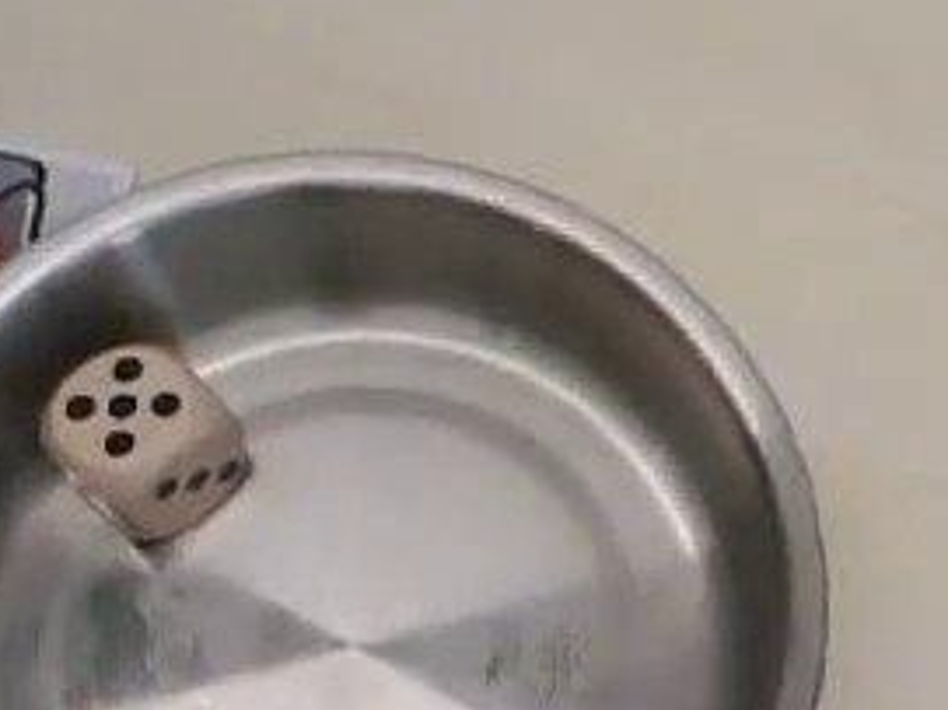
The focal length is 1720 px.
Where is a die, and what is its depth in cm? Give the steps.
Position in the image: (145, 438)
Opposite edges: (75, 370), (216, 511)
Span in the image = sqrt((216 - 75)^2 + (511 - 370)^2) = 199 px
Physical span: about 3.9 cm
Depth = focal length * physical span / span in the image = 1720 * 3.9 / 199 = 33.7 cm
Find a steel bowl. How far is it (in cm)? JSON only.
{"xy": [683, 424], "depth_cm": 34.5}
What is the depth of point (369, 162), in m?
0.338
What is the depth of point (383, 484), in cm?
35.9
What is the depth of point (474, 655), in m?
0.347
